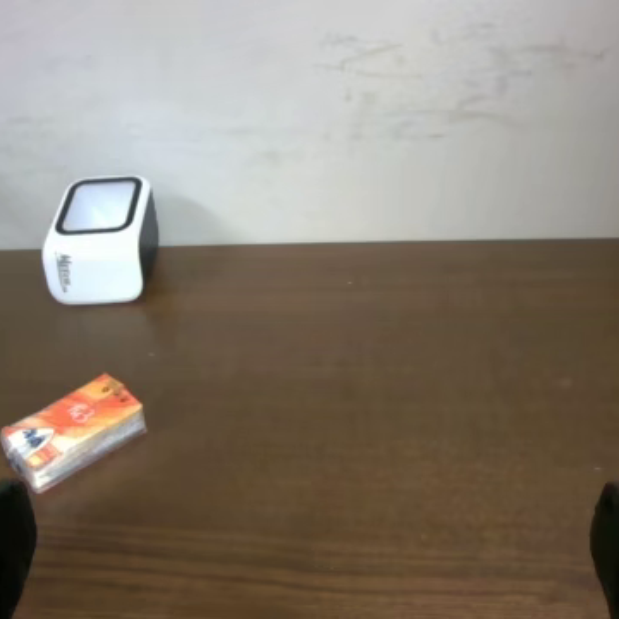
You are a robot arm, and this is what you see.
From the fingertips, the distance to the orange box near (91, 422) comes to 282 millimeters.
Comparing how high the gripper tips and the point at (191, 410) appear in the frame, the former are lower.
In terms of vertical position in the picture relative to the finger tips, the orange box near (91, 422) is further up.
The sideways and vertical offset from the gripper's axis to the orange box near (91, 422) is 133 millimeters to the left and 135 millimeters down.
